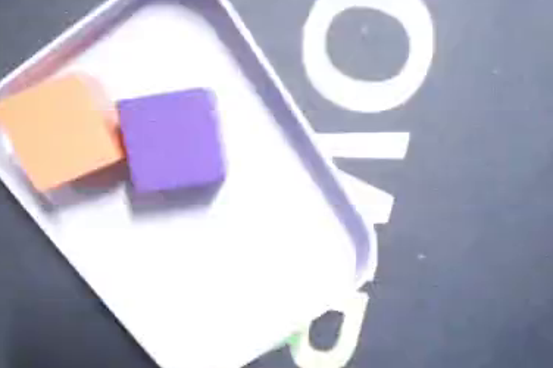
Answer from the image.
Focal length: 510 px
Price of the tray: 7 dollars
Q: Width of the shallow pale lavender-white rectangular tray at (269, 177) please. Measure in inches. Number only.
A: 4.5
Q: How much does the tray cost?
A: 7 dollars
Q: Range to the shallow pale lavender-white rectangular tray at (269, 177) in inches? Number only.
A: 6.7
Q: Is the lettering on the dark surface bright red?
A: No, the lettering on the dark surface is white.
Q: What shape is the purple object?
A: It looks like a cube.
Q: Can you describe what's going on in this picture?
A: A pale tray sits at an angle on a dark surface, with an orange block and a purple block resting inside it. Large pale lettering runs along the surface beside the tray, partly covered by it. A small bit of green shows near the tray's bottom edge.
